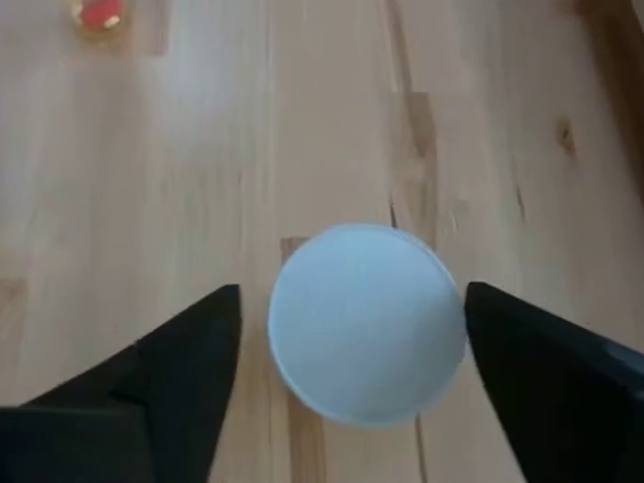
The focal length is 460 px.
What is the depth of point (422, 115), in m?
0.20
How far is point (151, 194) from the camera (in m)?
0.17
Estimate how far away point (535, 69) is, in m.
0.21
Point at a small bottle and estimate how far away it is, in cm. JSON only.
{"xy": [89, 14], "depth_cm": 18.3}
